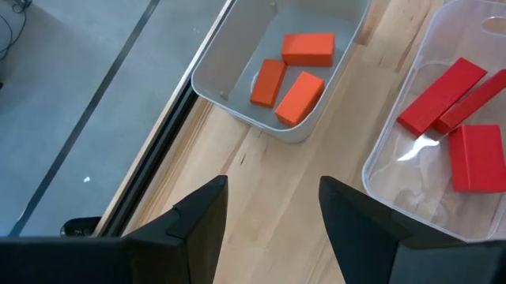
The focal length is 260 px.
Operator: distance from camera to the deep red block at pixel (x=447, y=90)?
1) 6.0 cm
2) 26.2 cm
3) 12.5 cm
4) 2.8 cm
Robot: 2) 26.2 cm
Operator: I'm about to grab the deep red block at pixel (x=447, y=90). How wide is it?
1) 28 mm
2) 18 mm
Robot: 1) 28 mm
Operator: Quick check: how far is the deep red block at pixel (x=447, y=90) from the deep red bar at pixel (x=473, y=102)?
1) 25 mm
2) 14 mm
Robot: 1) 25 mm
